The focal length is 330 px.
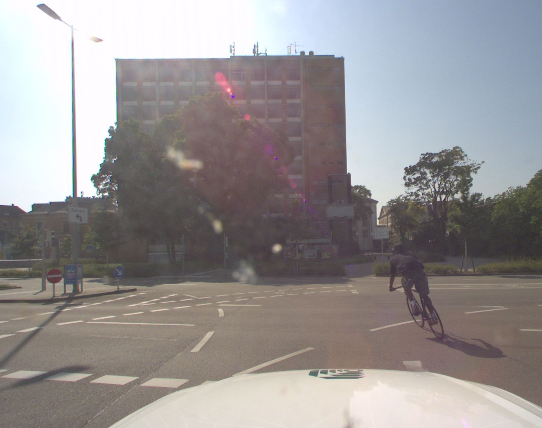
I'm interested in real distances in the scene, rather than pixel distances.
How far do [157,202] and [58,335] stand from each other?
29846mm

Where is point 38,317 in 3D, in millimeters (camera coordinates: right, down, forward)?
(-6211, 2839, 10235)

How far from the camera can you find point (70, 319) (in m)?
9.48

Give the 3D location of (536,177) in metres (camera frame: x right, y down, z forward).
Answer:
(23.05, -3.29, 25.70)

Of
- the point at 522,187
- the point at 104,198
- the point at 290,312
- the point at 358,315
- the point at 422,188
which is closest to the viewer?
the point at 358,315

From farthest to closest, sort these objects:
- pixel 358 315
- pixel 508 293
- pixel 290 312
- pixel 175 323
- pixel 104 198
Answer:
pixel 104 198, pixel 508 293, pixel 290 312, pixel 175 323, pixel 358 315

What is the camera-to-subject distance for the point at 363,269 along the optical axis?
85.4ft

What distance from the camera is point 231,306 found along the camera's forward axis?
34.0ft

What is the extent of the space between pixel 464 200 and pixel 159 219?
89.3 ft

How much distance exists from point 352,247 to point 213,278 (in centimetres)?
2052

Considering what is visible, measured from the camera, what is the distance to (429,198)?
179 ft

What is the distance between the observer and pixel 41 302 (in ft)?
47.3

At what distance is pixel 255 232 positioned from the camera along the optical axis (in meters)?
37.8

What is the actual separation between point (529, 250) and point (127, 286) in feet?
128

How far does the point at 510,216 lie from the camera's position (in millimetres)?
25172

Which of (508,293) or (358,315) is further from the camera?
(508,293)

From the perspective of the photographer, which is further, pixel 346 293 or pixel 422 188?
pixel 422 188

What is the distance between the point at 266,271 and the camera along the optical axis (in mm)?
25415

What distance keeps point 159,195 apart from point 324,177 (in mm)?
35484

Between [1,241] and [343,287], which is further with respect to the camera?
[1,241]

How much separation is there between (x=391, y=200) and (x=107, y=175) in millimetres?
44020

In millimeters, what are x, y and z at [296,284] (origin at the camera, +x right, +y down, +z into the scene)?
(1434, 3733, 17641)

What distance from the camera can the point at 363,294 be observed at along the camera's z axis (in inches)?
462
